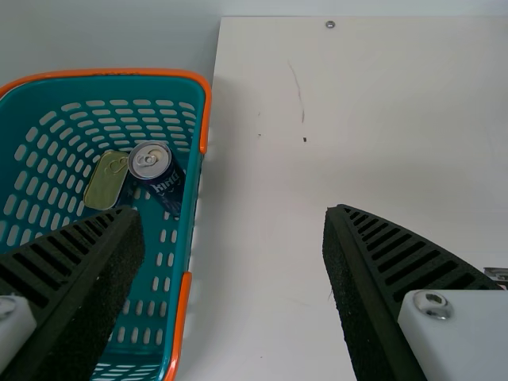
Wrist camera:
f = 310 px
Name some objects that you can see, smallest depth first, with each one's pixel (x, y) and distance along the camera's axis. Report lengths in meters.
dark blue beverage can: [152, 163]; 0.375 m
teal plastic basket: [55, 127]; 0.441 m
sardine tin can: [110, 185]; 0.486 m

